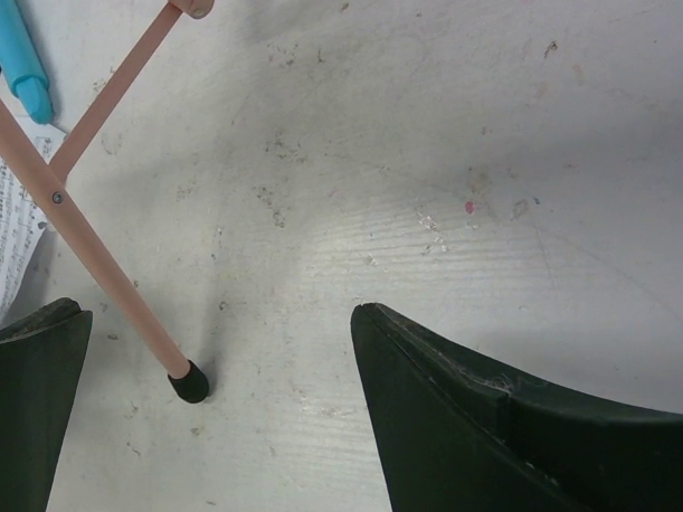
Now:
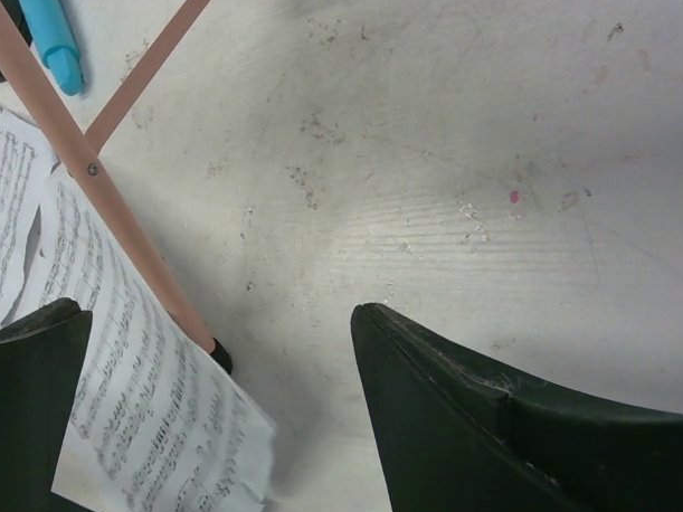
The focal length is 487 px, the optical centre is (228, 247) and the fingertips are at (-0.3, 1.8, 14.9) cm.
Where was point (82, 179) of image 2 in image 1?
[46, 207]
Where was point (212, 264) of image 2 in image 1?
[185, 286]
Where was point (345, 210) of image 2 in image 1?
[311, 227]
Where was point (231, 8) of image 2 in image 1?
[193, 35]
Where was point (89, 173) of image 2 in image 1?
[54, 202]
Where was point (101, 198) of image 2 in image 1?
[67, 225]
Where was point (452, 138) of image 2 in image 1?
[408, 153]
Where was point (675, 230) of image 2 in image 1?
[617, 234]
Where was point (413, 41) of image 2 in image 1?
[366, 63]
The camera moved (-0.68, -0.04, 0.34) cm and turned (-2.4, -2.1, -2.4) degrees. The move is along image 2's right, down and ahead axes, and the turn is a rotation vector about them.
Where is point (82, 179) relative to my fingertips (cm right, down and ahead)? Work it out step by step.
Same point in image 1: (46, 207)
Lens distortion: small
With the camera's turn undone = (46, 207) rotated by (2.4, 2.1, 2.4) degrees = (68, 180)
Parallax in x = 68 - 82 = -14 px
Pixels from centre = 68 - 228 = -160 px
Depth = (focal length × move right - pixels from centre × move ahead) / parallax = (487 × (-0.68) - (-160) × 0.34) / (-14) = (-331.16 - (-54.4)) / (-14) = -276.76 / (-14) = 19.8 cm
Right of the camera = (x - centre x) × depth / focal length = (82 - 228) × 19.8 / 487 = -5.9 cm
Down from the camera = (y - centre y) × depth / focal length = (179 - 247) × 19.8 / 487 = -2.8 cm
From the fingertips = (right, down, depth) - fingertips = (-5.9, -2.8, 19.8) - (-0.3, 1.8, 14.9) = (-5.6, -4.6, 4.9) cm
Is that point where the fingertips would close? no
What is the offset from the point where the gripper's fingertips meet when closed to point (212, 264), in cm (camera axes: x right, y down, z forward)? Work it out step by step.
Same point in image 1: (185, 286)
Lens distortion: small
With the camera's turn undone = (185, 286) rotated by (2.4, 2.1, 2.4) degrees = (202, 264)
Parallax in x = 202 - 212 = -10 px
Pixels from centre = 202 - 228 = -26 px
Depth = (focal length × move right - pixels from centre × move ahead) / parallax = (487 × (-0.68) - (-26) × 0.34) / (-10) = (-331.16 - (-8.84)) / (-10) = -322.32 / (-10) = 32.2 cm
Right of the camera = (x - centre x) × depth / focal length = (212 - 228) × 32.2 / 487 = -1.1 cm
Down from the camera = (y - centre y) × depth / focal length = (264 - 247) × 32.2 / 487 = 1.1 cm
From the fingertips = (right, down, depth) - fingertips = (-1.1, 1.1, 32.2) - (-0.3, 1.8, 14.9) = (-0.8, -0.7, 17.3) cm
Is that point where the fingertips would close? no
